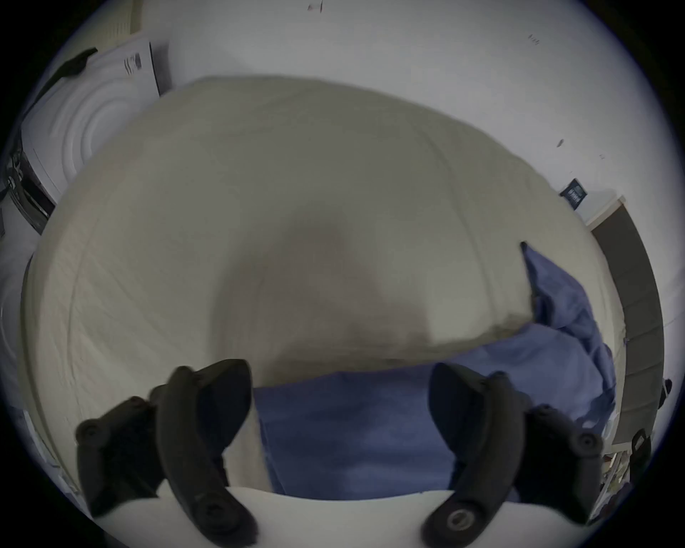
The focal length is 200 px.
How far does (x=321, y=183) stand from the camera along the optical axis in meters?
0.18

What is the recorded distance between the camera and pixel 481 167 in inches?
11.05

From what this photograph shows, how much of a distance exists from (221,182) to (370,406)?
22.6 centimetres

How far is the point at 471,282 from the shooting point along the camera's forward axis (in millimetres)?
167

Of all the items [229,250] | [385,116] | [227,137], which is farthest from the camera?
[385,116]

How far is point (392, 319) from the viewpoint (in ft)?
0.46

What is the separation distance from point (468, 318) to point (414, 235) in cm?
8.9

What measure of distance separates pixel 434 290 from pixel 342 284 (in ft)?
0.25

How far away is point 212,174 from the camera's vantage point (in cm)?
16.2

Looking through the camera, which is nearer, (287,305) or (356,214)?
(287,305)

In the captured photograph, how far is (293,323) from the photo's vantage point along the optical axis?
0.418 feet

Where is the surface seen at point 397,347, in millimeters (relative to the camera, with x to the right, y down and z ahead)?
(38, 51, 133)

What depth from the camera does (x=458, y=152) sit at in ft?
0.92

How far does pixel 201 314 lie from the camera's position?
0.12 metres

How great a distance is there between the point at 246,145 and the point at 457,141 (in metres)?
0.38

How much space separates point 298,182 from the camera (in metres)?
0.17

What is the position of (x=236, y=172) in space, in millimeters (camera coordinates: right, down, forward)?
(-107, -102, 167)

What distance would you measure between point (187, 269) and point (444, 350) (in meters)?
0.21

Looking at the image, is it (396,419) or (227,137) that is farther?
(227,137)

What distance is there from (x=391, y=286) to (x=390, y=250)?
0.03m

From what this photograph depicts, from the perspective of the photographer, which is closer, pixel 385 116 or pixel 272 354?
pixel 272 354

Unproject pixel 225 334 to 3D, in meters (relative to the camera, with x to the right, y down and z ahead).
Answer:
(-0.078, 0.040, 0.116)

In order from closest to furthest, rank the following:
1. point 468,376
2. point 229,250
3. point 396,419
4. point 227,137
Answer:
point 468,376
point 396,419
point 229,250
point 227,137
